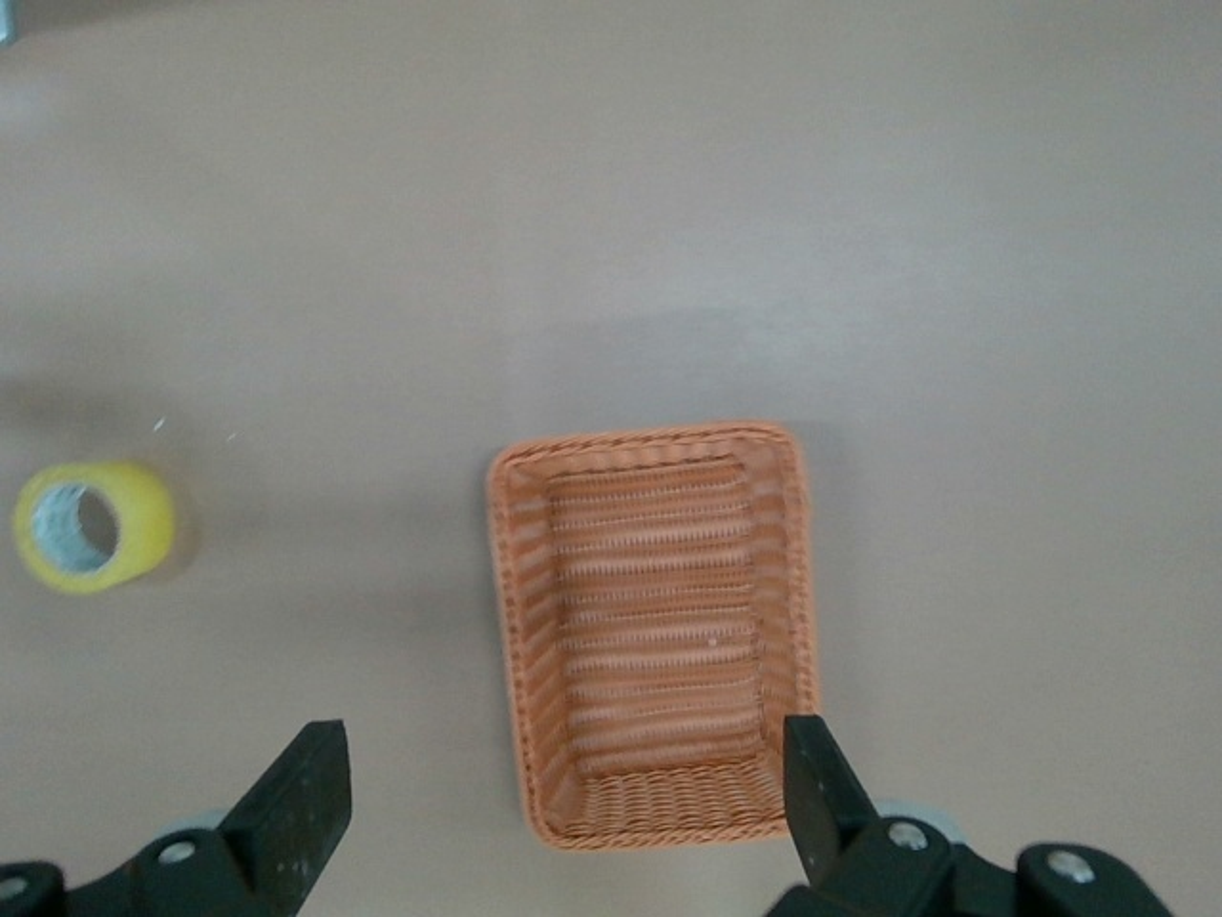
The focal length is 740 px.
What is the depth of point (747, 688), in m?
0.64
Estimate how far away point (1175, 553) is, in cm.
61.4
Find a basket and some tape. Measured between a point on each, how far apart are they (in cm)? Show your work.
Basket: pixel (652, 549), depth ≈ 63.8 cm
Tape: pixel (90, 524), depth ≈ 66.1 cm
Gap across the image ≈ 50.6 cm
Depth gap = 66.1 - 63.8 = 2.3 cm
Total distance = √(gap across the image² + depth gap²) = √(50.6² + 2.3²) = 50.7 cm
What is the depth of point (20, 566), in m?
0.68
